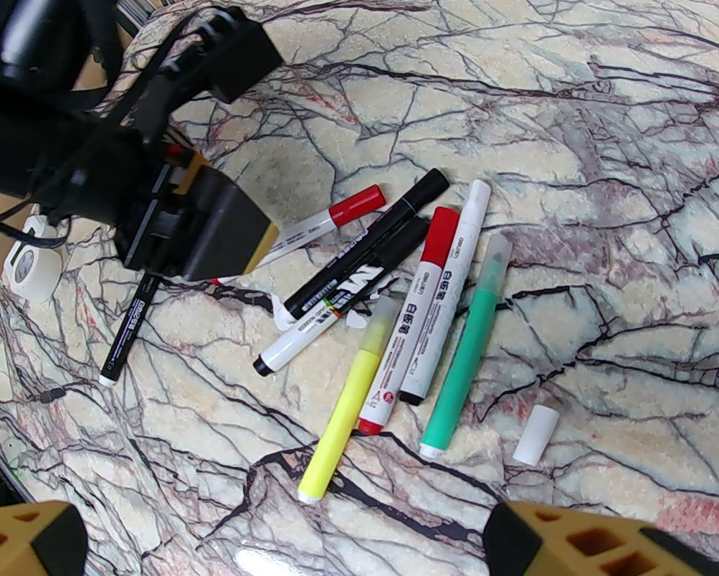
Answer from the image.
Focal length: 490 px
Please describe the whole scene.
Several markers and pens lie in a loose group on a marbled surface with dark, branching veins. A dark mechanical arm or gripper reaches in from the upper left, and parts of another gripper show at the bottom corners. A few smaller items are scattered around the group.
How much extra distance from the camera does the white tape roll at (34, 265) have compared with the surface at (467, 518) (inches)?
8.0 inches
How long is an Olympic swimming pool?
An Olympic swimming pool is 50 metres long.
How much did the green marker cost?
The photo can't tell me that.
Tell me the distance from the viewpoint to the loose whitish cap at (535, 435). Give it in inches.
9.1 inches
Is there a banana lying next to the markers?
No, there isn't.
